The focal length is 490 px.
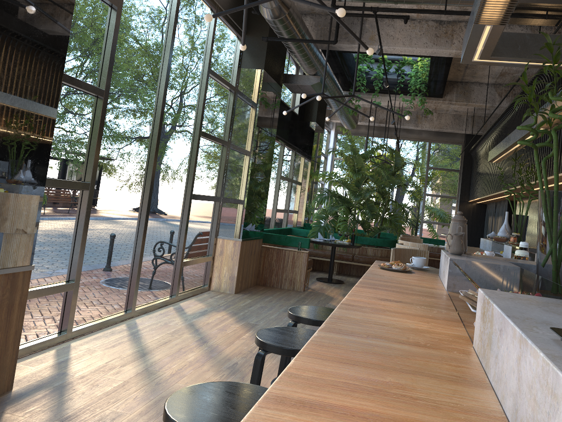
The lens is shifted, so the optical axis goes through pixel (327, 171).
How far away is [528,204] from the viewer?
6.20m

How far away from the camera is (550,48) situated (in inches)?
89.5

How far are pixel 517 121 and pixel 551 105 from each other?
6.28 metres

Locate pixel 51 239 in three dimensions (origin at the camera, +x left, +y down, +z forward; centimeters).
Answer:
(220, 54, 388)

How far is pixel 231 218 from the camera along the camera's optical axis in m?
7.05

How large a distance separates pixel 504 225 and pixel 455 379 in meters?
5.59

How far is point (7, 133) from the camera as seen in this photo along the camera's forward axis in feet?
9.32

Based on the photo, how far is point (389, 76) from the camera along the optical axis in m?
10.6

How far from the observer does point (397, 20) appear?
25.1 ft

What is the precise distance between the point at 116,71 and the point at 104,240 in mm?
1581

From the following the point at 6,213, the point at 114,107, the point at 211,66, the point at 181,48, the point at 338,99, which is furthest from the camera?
the point at 338,99

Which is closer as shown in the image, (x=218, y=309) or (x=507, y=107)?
(x=218, y=309)

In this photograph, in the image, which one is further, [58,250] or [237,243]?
[237,243]

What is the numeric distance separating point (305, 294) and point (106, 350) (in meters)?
3.87

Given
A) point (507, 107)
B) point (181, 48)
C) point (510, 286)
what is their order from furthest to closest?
1. point (507, 107)
2. point (181, 48)
3. point (510, 286)

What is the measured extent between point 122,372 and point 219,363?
30.1 inches

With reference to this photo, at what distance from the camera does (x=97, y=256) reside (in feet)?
14.7

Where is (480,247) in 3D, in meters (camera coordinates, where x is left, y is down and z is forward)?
(-2.20, 1.08, 6.99)

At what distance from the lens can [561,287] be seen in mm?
1558

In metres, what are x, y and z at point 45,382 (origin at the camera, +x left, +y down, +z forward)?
(1.87, 1.39, 3.24)

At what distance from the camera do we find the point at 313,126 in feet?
36.4

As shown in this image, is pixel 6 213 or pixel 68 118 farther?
pixel 68 118

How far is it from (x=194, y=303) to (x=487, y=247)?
3.82 metres
